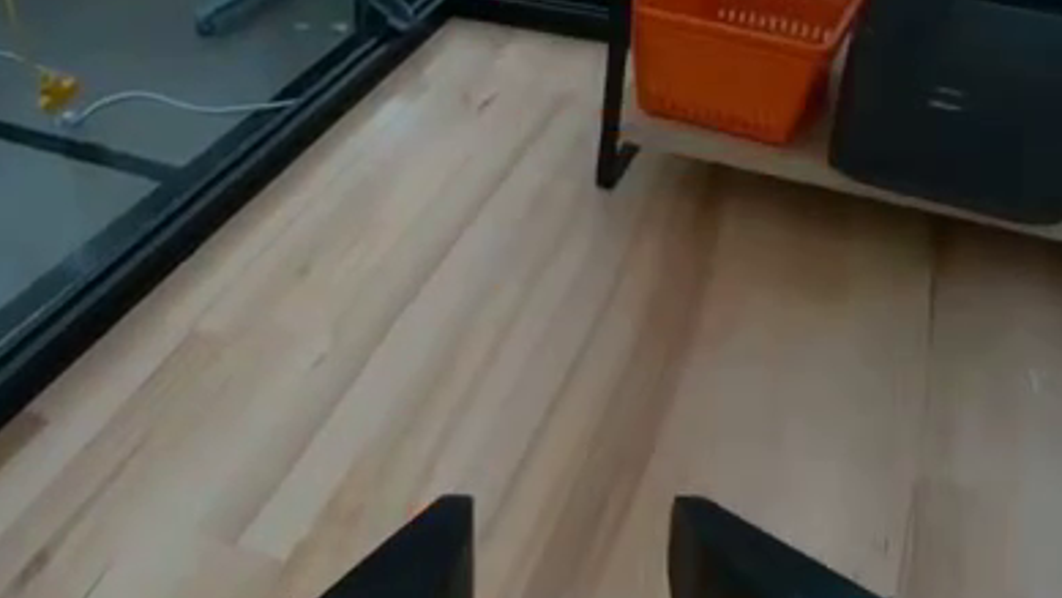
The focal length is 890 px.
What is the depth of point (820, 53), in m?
0.451
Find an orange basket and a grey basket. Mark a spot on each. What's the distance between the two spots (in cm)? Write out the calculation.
Orange basket: at (733, 83), depth ≈ 48.3 cm
Grey basket: at (1011, 42), depth ≈ 39.9 cm
Difference across the image ≈ 10.6 cm
Depth difference = 48.3 − 39.9 = 8.4 cm
Total distance = √(difference across the image² + depth difference²) = √(10.6² + 8.4²) = 13.5 cm
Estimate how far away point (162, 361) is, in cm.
43.1
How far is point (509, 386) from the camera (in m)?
0.423
